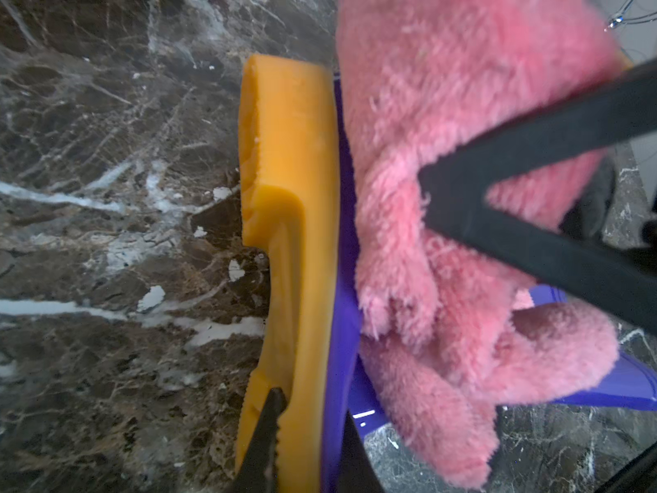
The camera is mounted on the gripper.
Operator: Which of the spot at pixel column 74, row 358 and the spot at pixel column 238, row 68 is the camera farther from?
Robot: the spot at pixel column 238, row 68
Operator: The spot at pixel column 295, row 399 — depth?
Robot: approx. 64 millimeters
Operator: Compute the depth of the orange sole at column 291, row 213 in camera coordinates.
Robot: approx. 85 millimeters
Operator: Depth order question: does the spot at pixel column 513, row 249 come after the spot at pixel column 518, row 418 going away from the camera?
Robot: no
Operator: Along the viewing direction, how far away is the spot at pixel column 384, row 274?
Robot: approx. 67 millimeters
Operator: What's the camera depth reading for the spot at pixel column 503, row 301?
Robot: approx. 72 millimeters
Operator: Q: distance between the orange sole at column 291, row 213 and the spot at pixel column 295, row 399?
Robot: approx. 48 millimeters
